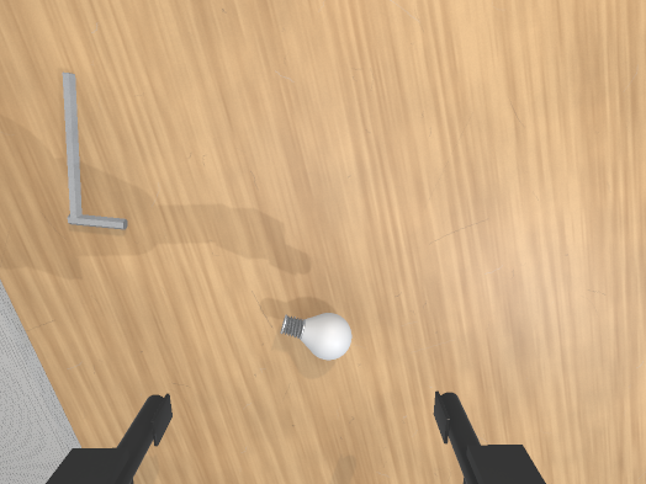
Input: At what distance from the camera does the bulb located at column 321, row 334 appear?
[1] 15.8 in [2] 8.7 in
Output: 2
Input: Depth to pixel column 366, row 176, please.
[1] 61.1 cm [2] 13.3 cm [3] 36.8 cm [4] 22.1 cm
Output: 4
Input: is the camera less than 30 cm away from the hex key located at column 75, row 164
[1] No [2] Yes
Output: 2
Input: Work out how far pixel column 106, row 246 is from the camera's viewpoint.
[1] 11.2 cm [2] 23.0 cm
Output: 2
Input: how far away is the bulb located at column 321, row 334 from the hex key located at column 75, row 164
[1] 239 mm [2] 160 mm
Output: 2
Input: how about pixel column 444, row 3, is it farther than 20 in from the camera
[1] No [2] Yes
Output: 1
